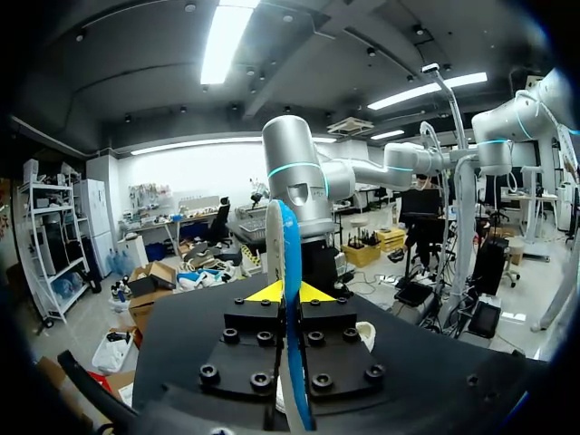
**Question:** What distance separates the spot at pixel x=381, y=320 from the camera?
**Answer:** Around 0.41m

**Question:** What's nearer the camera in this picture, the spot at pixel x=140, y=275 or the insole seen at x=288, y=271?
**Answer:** The insole seen at x=288, y=271

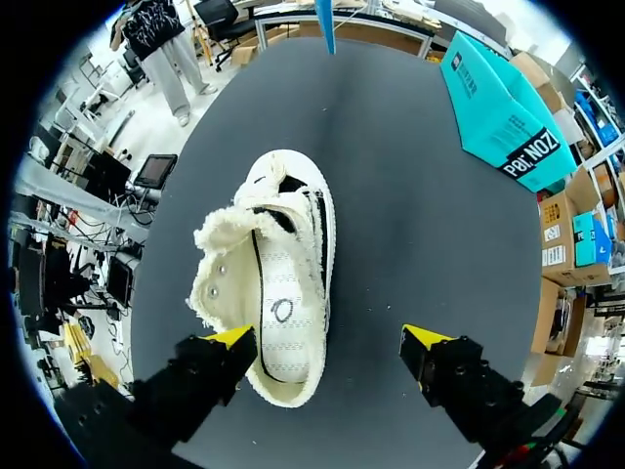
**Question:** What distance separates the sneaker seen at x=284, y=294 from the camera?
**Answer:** Around 0.21m

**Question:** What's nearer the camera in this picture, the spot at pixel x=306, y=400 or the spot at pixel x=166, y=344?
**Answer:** The spot at pixel x=306, y=400

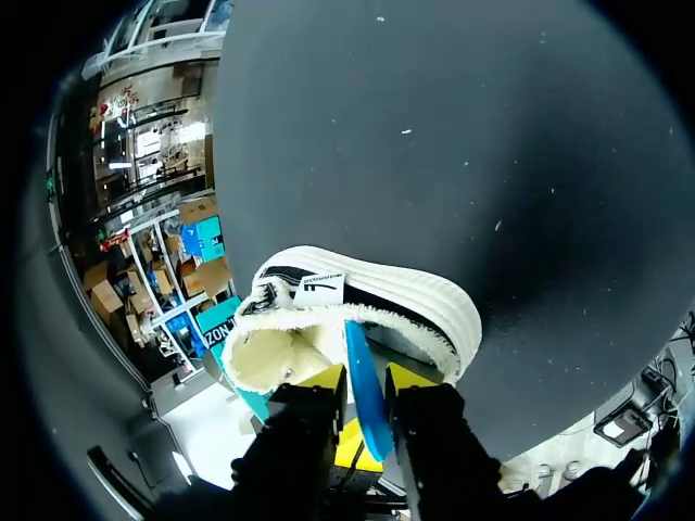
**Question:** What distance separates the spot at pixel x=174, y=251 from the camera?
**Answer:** Around 1.99m

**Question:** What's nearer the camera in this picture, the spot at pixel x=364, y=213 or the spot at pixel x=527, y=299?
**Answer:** The spot at pixel x=527, y=299

